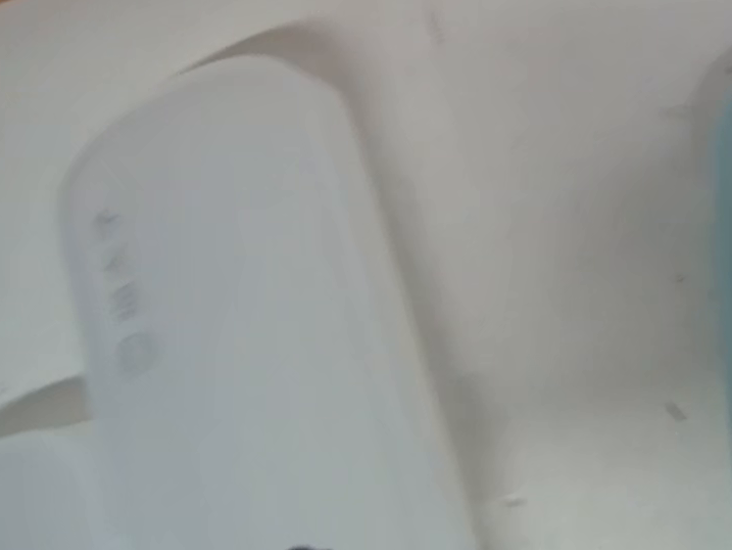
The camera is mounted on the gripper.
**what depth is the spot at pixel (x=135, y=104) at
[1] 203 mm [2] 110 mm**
1

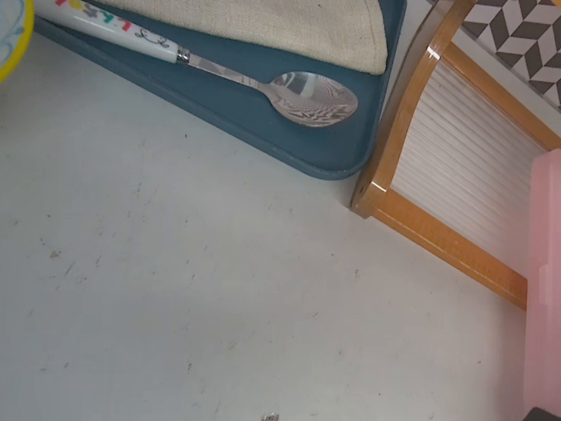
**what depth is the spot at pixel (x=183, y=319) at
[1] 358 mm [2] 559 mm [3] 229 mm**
3

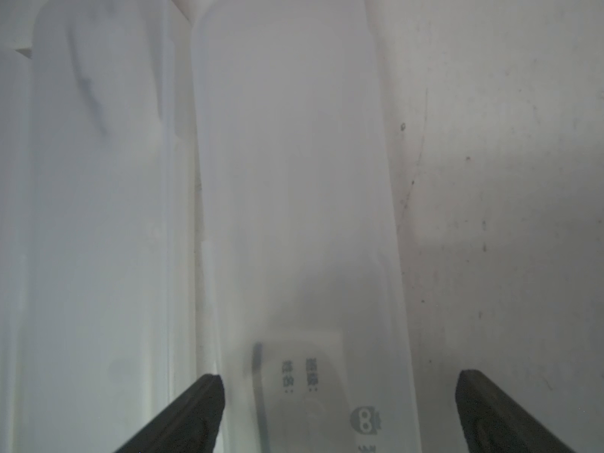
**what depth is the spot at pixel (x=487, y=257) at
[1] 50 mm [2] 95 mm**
2

